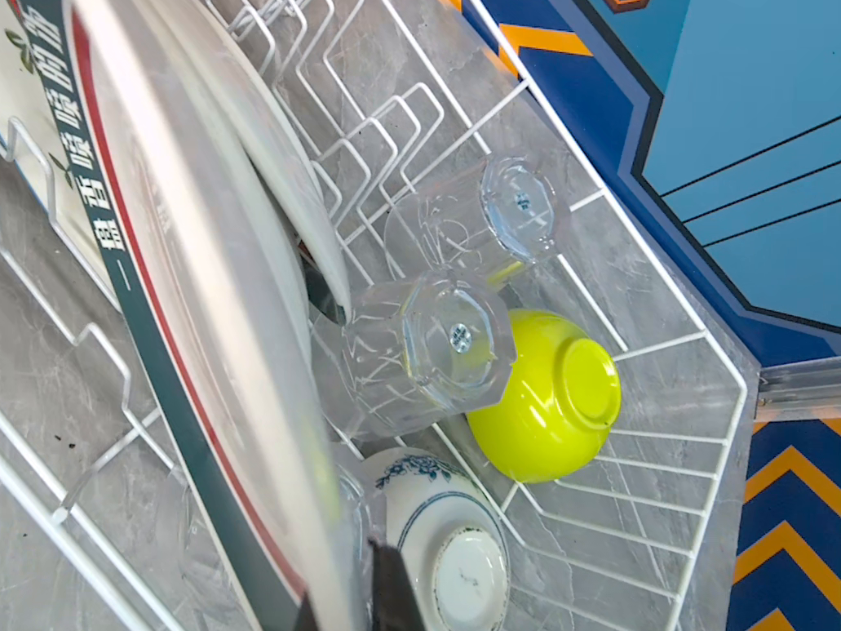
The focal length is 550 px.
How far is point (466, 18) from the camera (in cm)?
54.6
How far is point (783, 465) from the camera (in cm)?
59.4
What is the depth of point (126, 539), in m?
0.273
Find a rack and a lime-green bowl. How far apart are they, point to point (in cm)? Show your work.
Rack: at (355, 72), depth ≈ 42.8 cm
Lime-green bowl: at (545, 429), depth ≈ 33.2 cm
Difference in the image plane ≈ 26.0 cm
Depth difference = 42.8 − 33.2 = 9.6 cm
Straight-line distance = √(difference in the image plane² + depth difference²) = √(26.0² + 9.6²) = 27.7 cm
